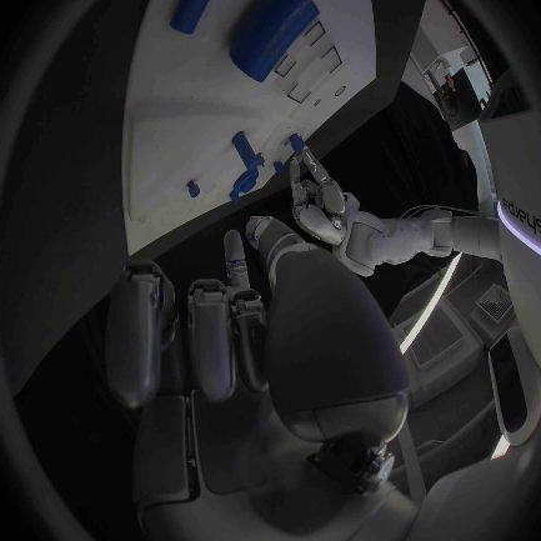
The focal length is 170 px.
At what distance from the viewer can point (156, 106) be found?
0.079 m

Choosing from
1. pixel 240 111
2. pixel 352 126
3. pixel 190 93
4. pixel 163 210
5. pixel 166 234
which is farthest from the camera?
pixel 352 126

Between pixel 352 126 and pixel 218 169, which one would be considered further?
pixel 352 126

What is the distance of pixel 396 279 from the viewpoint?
1.163m

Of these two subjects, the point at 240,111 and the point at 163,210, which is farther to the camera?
the point at 163,210

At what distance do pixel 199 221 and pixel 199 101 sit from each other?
26.6 cm

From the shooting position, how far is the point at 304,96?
15.8cm

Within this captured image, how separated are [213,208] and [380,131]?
1646mm

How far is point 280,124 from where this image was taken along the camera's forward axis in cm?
22.2

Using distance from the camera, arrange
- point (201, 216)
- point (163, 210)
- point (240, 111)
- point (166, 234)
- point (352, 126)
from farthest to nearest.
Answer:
point (352, 126), point (201, 216), point (166, 234), point (163, 210), point (240, 111)

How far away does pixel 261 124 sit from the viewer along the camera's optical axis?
0.175 metres

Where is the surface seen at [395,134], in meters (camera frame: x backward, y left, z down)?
(-1.153, -1.203, -1.061)

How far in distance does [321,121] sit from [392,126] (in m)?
1.592

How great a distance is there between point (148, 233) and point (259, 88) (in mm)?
209

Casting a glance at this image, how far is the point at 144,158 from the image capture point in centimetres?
9.6

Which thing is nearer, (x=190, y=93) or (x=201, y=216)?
(x=190, y=93)

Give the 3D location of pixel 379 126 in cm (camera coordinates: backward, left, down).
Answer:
(-114.4, -99.8, -106.8)

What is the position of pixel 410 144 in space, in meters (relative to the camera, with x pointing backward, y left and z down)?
(-1.103, -1.339, -0.975)

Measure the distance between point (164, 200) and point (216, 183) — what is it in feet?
0.331

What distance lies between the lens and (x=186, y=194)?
0.191 meters

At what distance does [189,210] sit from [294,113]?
210 millimetres

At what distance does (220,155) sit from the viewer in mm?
176

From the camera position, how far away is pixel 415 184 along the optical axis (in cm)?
120.0
